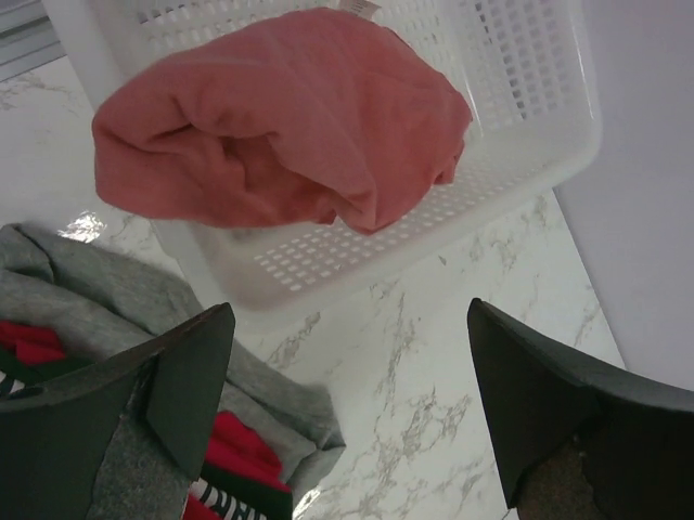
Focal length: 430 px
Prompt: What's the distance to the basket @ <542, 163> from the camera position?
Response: 13.6 inches

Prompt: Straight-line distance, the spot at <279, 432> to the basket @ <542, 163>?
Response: 11.9 inches

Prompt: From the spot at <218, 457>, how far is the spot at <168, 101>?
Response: 9.3 inches

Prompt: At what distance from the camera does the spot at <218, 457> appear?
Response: 11.5 inches

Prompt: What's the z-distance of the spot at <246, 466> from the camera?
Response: 11.9 inches

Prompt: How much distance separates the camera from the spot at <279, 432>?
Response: 13.0 inches

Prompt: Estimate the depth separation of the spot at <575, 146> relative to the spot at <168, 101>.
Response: 7.0 inches

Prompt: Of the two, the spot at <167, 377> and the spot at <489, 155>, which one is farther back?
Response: the spot at <489, 155>

